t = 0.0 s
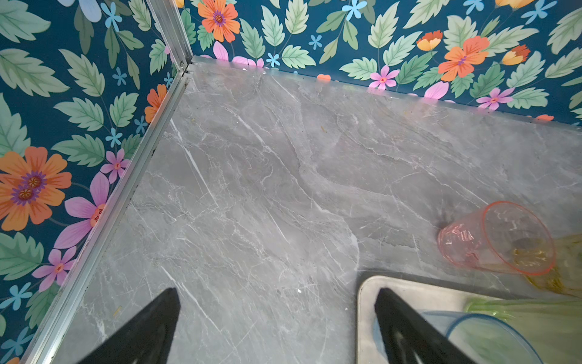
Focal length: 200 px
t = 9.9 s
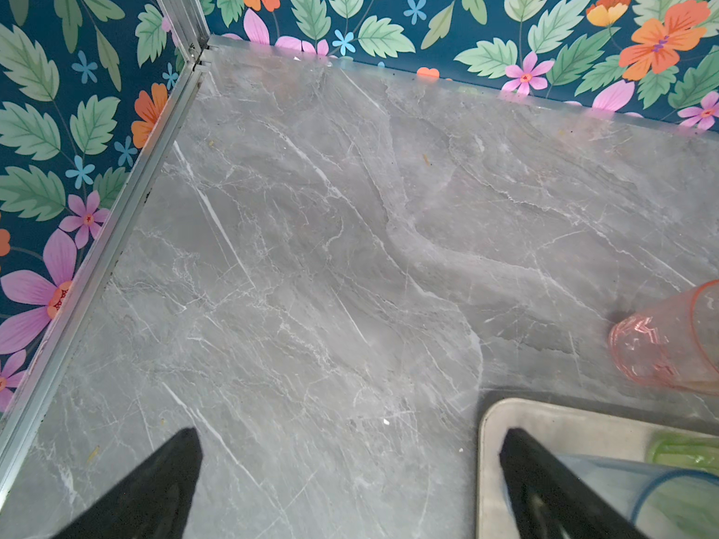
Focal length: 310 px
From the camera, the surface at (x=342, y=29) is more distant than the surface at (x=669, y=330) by 6.7 inches.
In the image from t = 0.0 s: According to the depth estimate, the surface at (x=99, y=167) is 14.4 inches from the camera.
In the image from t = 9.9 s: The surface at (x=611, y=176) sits 15.5 inches from the camera.
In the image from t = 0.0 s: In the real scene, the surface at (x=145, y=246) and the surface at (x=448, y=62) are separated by 25.2 inches, point to point.
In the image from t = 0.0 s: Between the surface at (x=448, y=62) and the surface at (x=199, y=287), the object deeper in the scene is the surface at (x=448, y=62).
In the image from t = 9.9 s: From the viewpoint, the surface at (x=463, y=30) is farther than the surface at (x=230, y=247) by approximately 2.6 inches.
